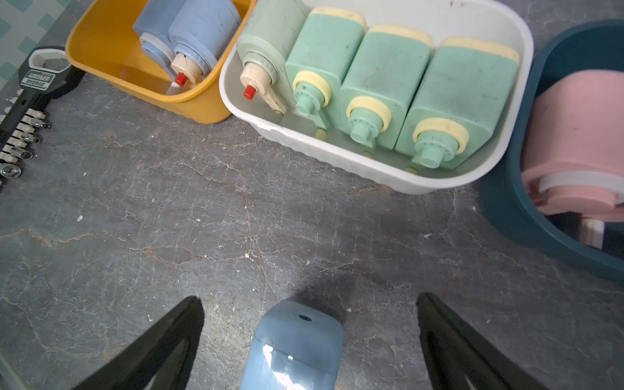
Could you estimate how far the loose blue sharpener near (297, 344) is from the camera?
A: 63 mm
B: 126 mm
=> B
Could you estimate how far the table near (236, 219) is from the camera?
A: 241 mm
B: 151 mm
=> A
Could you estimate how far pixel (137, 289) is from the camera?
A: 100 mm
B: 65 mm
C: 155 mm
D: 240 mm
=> D
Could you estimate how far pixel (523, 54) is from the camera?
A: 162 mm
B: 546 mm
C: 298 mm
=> A
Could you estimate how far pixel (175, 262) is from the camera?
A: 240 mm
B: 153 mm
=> A
